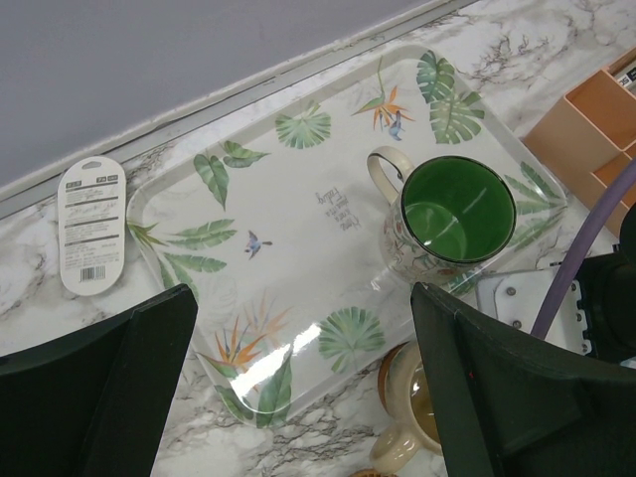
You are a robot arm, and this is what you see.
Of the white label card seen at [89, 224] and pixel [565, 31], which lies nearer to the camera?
The white label card seen at [89, 224]
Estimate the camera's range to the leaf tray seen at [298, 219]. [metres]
Roughly 0.451 m
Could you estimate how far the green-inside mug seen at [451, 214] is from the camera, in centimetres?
Roughly 43.9 cm
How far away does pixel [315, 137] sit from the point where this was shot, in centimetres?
Roughly 48.3 cm
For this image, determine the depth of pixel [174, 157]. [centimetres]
Roughly 48.0 cm
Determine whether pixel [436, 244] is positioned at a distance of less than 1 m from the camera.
Yes
